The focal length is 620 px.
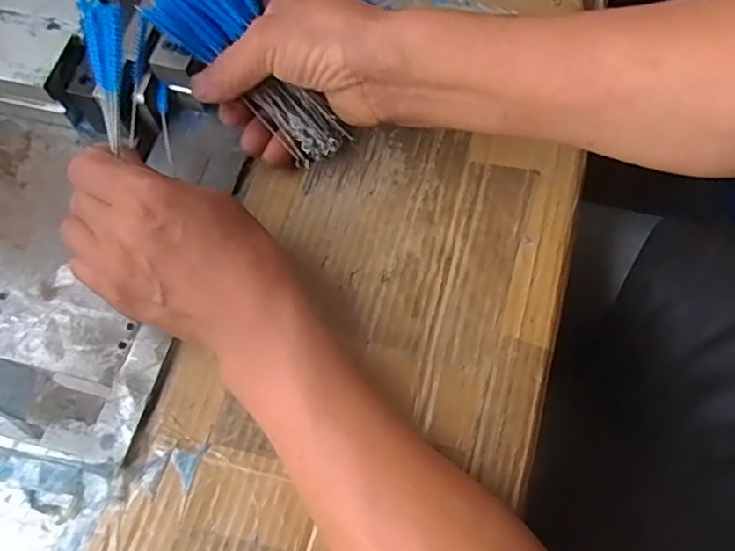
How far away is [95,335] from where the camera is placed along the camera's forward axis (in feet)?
1.214

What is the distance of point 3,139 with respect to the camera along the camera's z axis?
43.7 cm

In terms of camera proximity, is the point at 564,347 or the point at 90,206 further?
the point at 564,347

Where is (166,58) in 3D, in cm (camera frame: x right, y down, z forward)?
(-12.3, -13.3, 40.4)

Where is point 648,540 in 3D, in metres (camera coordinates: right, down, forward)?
(0.188, 0.177, 0.393)

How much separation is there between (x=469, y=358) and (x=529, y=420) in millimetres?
48

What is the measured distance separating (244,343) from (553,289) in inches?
7.29

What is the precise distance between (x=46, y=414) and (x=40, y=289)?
0.259 feet

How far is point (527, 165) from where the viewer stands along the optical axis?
41.1 cm

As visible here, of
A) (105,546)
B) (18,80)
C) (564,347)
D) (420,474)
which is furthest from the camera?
(564,347)

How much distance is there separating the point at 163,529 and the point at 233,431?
0.061 metres

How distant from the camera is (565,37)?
0.314 metres

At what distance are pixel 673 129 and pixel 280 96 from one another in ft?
0.738

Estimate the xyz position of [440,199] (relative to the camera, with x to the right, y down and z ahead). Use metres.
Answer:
(0.047, -0.048, 0.404)

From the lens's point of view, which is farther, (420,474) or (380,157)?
(380,157)

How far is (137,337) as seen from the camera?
1.205 ft

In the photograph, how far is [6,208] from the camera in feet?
1.358

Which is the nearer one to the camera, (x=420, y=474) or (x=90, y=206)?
(x=420, y=474)

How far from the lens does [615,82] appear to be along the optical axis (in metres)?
0.306

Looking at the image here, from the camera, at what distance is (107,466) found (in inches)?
13.24

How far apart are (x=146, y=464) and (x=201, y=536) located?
5.1 centimetres

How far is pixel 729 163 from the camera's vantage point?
1.037 ft

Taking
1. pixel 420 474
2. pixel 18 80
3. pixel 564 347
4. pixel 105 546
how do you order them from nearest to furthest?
pixel 420 474, pixel 105 546, pixel 18 80, pixel 564 347
